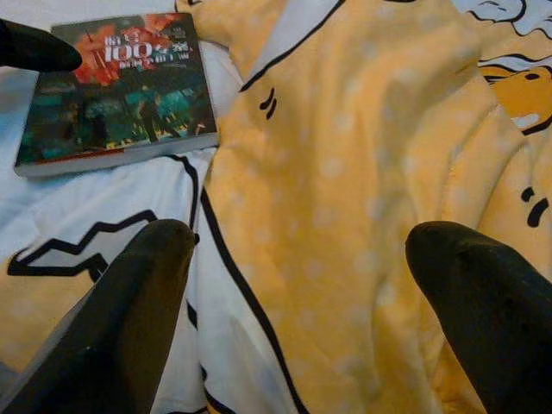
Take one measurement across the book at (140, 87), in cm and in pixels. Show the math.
Actual size ≈ 13.8 cm
Edge pixels: (31, 103), (205, 79)
Apparent size = √((205 − 31)² + (103 − 79)²) = 176 px
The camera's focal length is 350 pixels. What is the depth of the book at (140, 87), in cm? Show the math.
Distance = focal length × actual size / apparent size = 350 × 13.8 / 176 = 27.4 cm
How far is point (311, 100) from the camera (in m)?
0.205
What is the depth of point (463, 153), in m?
0.180
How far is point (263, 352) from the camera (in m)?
0.187
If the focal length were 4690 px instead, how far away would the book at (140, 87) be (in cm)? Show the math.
Distance = focal length × actual size / apparent size = 4690 × 13.8 / 176 = 367.7 cm
